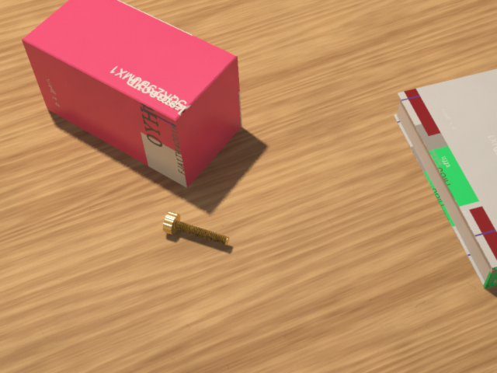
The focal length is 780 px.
Prompt: Find the distance between the box seen at (137, 84) and the camera.
Response: The depth at the box seen at (137, 84) is 19 inches.

Prompt: What is the direct line distance between the bolt seen at (176, 224) and the box seen at (137, 84)?
Response: A straight line from the bolt seen at (176, 224) to the box seen at (137, 84) would be 4 inches long.

Prompt: is the camera less than 40 inches away from the bolt seen at (176, 224)
True or false?
Response: True

